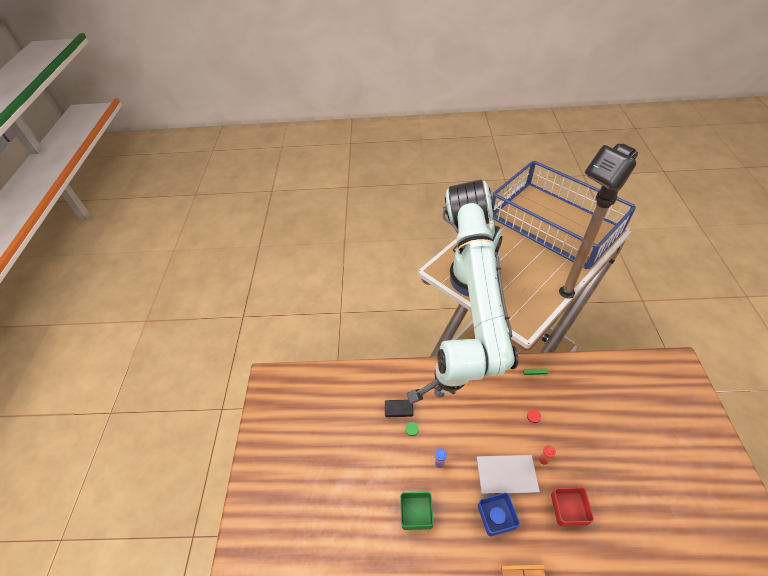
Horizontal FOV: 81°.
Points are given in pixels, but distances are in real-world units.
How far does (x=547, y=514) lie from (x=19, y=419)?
104.43 inches

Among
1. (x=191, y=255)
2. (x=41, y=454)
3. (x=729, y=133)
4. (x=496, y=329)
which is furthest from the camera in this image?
(x=729, y=133)

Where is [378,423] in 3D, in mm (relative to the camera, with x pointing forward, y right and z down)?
(1497, -18, 448)

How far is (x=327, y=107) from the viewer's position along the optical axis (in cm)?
405.7

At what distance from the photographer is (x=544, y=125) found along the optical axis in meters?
3.91

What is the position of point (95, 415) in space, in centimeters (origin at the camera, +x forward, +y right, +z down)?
(240.2, -153.0, 67.6)

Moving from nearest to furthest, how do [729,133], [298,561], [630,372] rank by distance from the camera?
[298,561], [630,372], [729,133]

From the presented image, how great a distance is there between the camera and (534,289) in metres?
1.56

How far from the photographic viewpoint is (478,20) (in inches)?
138.53

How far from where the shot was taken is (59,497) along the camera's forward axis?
7.033ft

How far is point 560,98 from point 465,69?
36.15 inches

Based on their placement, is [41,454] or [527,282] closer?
[527,282]

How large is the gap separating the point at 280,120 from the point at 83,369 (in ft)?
8.70

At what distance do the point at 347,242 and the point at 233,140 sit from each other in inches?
67.48

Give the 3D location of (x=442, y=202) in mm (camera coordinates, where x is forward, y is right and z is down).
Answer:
(3341, 431, -631)

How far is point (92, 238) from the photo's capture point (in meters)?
3.29

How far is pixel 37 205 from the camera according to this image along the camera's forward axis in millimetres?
2629

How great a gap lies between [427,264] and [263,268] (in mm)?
1661

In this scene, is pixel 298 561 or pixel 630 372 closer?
pixel 298 561

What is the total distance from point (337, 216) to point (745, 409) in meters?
2.63

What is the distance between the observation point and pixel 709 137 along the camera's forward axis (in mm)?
3676

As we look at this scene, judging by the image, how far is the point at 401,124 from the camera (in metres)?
4.04

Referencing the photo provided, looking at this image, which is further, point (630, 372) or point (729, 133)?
point (729, 133)
